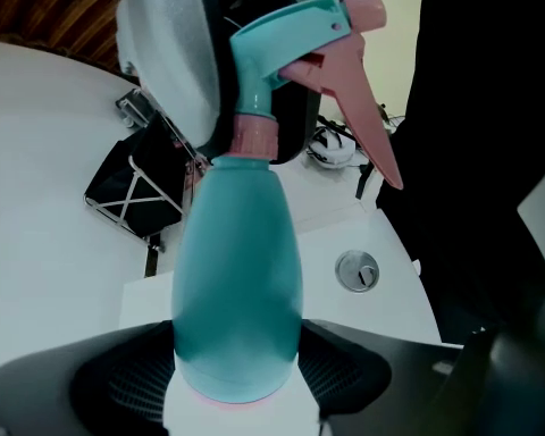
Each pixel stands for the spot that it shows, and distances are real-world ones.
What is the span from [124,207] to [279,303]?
1245 millimetres

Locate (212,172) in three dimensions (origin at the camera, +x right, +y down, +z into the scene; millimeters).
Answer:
(-23, -19, 65)

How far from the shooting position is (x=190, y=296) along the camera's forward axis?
0.193 feet

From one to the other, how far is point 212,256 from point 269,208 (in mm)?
27

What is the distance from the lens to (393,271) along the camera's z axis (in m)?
0.24

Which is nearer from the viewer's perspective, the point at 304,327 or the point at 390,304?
the point at 304,327

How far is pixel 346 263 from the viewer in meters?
0.26

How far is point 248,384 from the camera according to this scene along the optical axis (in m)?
0.06

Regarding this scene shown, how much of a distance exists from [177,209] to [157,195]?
0.603 ft

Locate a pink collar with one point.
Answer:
(254, 135)

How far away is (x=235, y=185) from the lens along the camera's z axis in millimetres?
61

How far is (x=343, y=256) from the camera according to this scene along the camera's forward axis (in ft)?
0.88

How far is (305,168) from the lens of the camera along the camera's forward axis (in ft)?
4.83

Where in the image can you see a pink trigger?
(365,123)

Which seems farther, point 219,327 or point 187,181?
point 187,181

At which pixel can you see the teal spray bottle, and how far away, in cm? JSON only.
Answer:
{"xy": [239, 283], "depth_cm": 5.7}

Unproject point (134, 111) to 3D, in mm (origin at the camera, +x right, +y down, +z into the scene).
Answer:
(-1305, -1131, 1242)

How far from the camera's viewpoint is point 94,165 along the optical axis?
2.775ft

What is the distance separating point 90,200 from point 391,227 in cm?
142.5

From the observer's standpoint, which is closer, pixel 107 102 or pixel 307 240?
pixel 307 240
